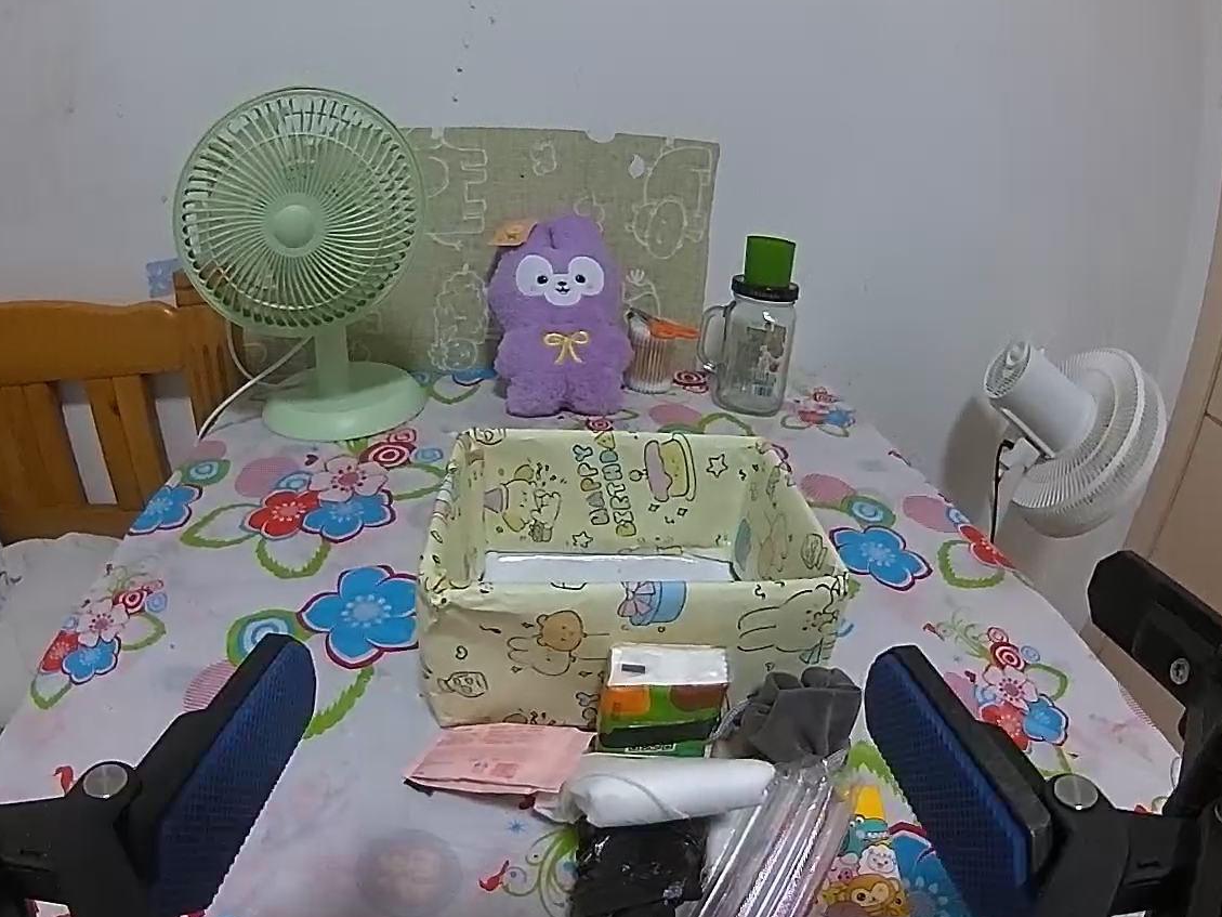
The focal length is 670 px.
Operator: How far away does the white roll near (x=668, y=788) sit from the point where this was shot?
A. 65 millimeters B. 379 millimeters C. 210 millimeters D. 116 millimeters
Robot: C
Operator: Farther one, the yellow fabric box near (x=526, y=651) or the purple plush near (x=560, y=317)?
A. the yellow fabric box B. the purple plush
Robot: B
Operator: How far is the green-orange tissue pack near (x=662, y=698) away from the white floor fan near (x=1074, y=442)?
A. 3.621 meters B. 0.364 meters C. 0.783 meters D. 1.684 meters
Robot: C
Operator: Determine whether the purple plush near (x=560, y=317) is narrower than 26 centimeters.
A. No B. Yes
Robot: B
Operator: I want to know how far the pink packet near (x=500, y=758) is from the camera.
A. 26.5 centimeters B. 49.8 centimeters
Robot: A
